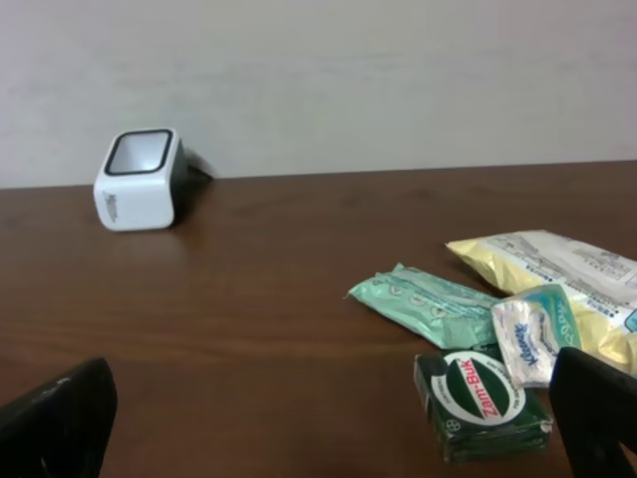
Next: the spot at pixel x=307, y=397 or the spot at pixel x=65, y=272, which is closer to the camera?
The spot at pixel x=307, y=397.
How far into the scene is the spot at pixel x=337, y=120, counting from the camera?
About 577 millimeters.
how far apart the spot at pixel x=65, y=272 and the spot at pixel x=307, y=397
About 306 millimeters.
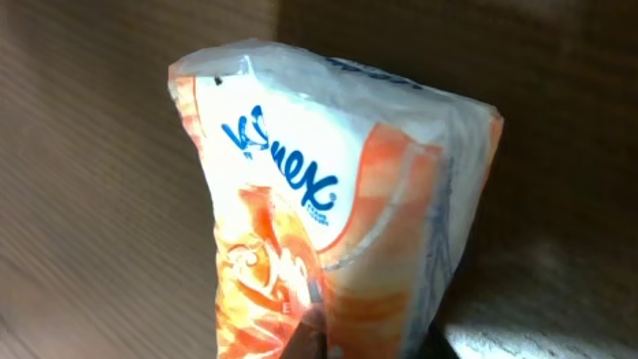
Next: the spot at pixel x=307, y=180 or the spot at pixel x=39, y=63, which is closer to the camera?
The spot at pixel x=307, y=180.
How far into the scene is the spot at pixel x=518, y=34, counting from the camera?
About 71 millimeters.
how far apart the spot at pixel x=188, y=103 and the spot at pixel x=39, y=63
About 109 millimeters.
